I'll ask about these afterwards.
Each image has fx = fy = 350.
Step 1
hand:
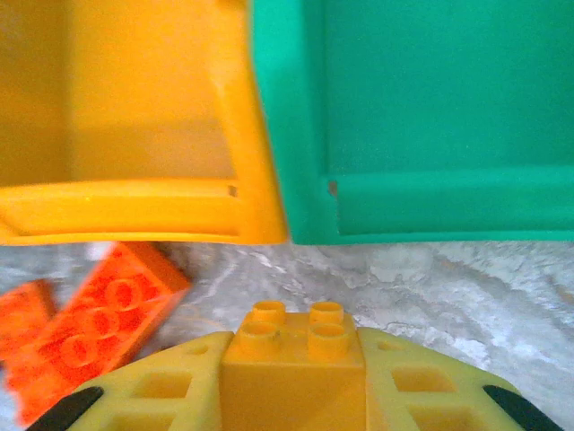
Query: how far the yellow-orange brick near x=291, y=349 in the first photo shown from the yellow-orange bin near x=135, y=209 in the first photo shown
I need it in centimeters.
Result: ~7.3 cm
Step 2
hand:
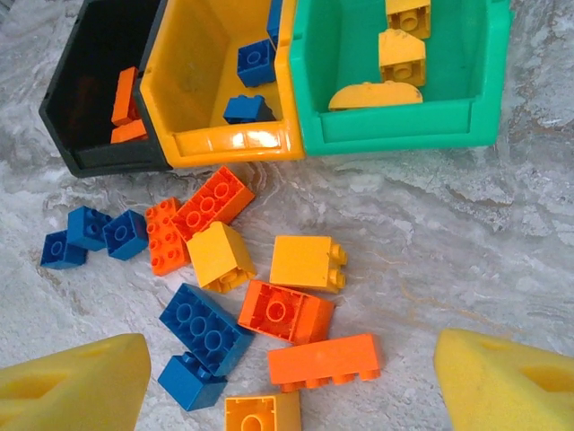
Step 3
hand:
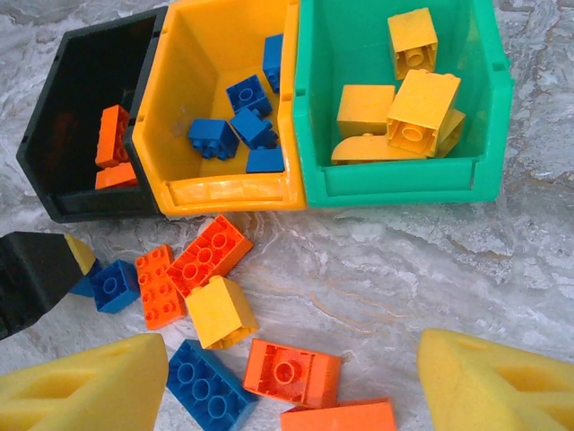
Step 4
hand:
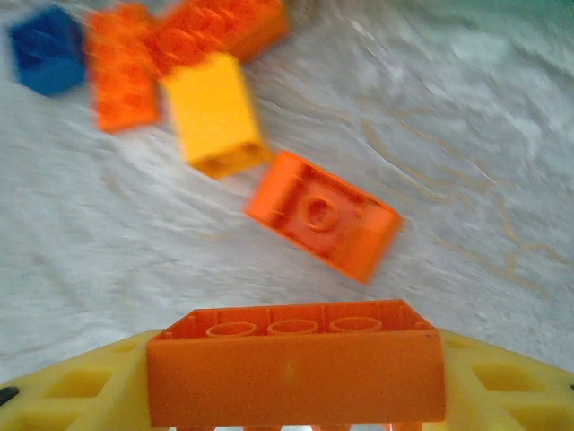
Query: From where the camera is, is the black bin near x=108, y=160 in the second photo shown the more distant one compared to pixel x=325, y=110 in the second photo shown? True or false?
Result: true
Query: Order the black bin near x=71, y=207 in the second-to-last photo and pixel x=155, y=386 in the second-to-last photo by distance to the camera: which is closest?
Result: Pixel x=155, y=386 in the second-to-last photo is closer to the camera.
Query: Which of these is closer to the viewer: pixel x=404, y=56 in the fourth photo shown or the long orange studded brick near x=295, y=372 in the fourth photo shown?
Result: The long orange studded brick near x=295, y=372 in the fourth photo shown is closer to the camera.
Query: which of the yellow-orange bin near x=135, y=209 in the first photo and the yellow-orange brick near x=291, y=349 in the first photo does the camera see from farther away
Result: The yellow-orange bin, I'd say.
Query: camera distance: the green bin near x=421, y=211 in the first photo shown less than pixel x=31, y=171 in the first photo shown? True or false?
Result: true
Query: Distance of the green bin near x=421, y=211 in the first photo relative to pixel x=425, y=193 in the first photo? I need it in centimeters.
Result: Roughly 0.6 cm in a straight line.
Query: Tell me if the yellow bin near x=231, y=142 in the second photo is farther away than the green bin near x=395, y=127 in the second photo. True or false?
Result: true
